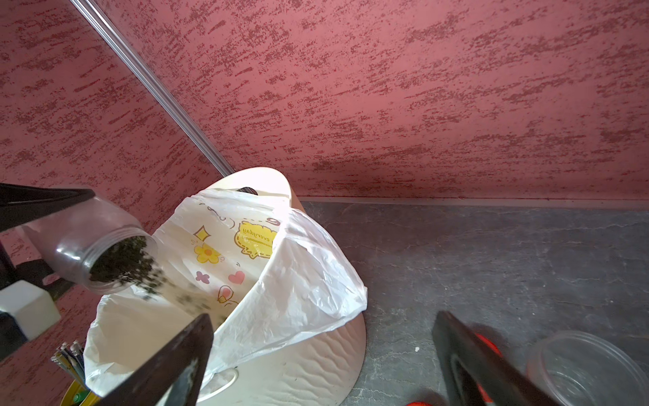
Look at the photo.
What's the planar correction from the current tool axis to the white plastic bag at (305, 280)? left by 0.015 m; down by 0.059 m
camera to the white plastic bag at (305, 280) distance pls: 0.197 m
